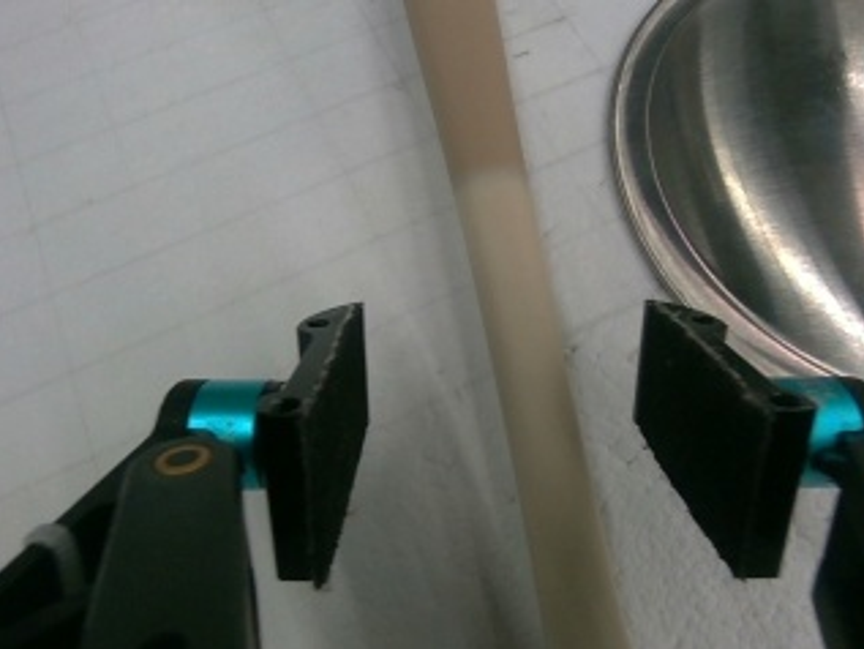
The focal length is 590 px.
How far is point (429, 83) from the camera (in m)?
0.150
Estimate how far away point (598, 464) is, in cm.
11.7
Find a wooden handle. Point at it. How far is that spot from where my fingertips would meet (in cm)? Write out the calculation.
Where the fingertips would meet: at (487, 371), depth ≈ 11.2 cm
Wooden handle: at (456, 28), depth ≈ 15.2 cm
Forward = object depth − fingertip depth = 15.2 − 11.2 = 4.0 cm
Right of the fingertips ≈ -0.5 cm
Down from the fingertips ≈ -8.6 cm
Distance = √(forward² + right² + down²) = √(4.0² + (-0.5)² + (-8.6)²) = 9.5 cm
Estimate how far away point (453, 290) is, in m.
0.131
